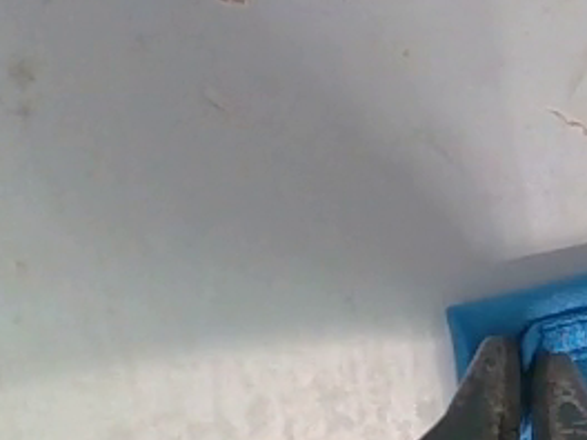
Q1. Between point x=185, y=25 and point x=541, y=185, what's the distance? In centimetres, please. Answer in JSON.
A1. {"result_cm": 5.7}

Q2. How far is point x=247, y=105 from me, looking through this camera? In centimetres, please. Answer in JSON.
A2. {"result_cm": 13.6}

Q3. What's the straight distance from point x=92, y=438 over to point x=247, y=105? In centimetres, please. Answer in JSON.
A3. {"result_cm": 5.4}

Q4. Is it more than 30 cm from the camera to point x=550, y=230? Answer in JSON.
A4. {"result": false}

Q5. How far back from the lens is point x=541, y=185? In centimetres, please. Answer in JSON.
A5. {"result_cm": 14.6}

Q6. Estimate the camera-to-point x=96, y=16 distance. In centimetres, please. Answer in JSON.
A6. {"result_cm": 13.0}

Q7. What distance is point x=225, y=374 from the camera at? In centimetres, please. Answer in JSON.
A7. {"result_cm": 14.9}

